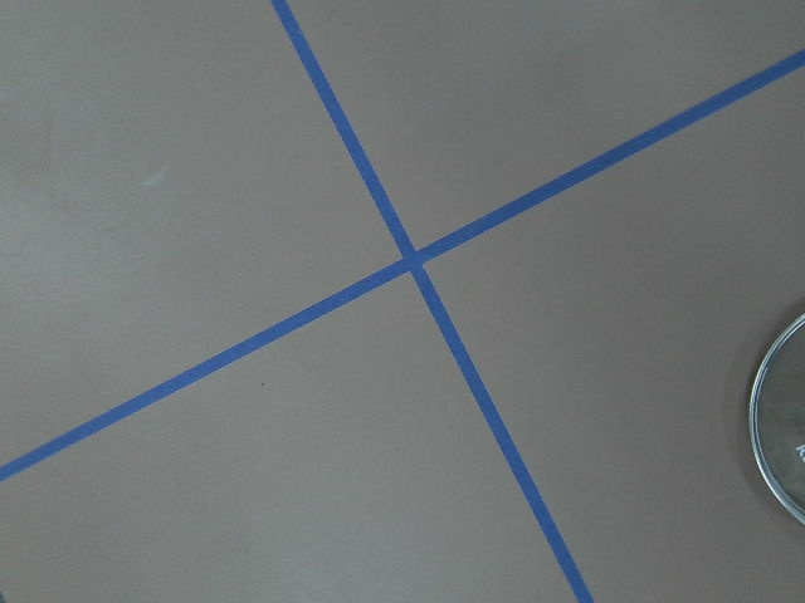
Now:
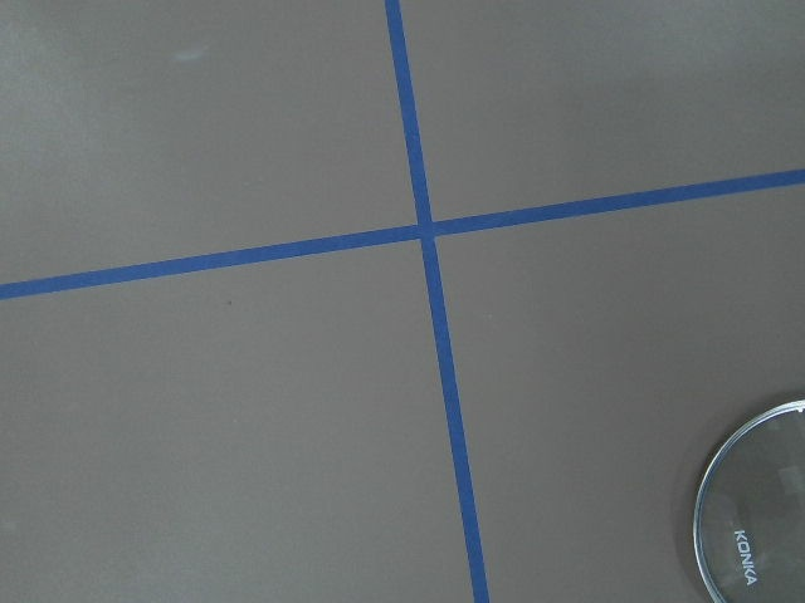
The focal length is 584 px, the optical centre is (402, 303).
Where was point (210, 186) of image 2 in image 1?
[211, 287]
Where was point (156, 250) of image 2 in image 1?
[185, 359]
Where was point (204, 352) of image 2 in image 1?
[256, 434]
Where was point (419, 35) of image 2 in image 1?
[346, 86]
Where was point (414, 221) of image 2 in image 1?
[399, 256]
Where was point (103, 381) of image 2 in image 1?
[180, 486]
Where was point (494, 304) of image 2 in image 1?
[498, 307]
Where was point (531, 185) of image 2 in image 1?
[495, 186]
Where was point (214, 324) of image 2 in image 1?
[256, 407]
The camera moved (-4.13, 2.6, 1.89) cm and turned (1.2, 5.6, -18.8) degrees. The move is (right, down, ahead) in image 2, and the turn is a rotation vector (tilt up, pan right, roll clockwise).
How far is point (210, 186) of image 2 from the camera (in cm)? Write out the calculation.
Same point in image 1: (211, 287)
Lens distortion: small
Corrected for the turn = (211, 287) rotated by (-1.2, -5.6, 18.8) degrees = (161, 226)
Disparity in x = 161 - 210 = -49 px
Pixels from centre = 161 - 402 = -241 px
Depth = (focal length · move right - pixels from centre · move ahead) / disparity = (584 · (-4.13) - (-241) · 1.89) / (-49) = (-2411.92 - (-455.49)) / (-49) = -1956.43 / (-49) = 39.9 cm
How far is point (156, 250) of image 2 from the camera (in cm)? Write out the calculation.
Same point in image 1: (185, 359)
Lens distortion: small
Corrected for the turn = (185, 359) rotated by (-1.2, -5.6, 18.8) degrees = (109, 288)
Disparity in x = 109 - 156 = -47 px
Pixels from centre = 109 - 402 = -293 px
Depth = (focal length · move right - pixels from centre · move ahead) / disparity = (584 · (-4.13) - (-293) · 1.89) / (-47) = (-2411.92 - (-553.77)) / (-47) = -1858.15 / (-47) = 39.5 cm
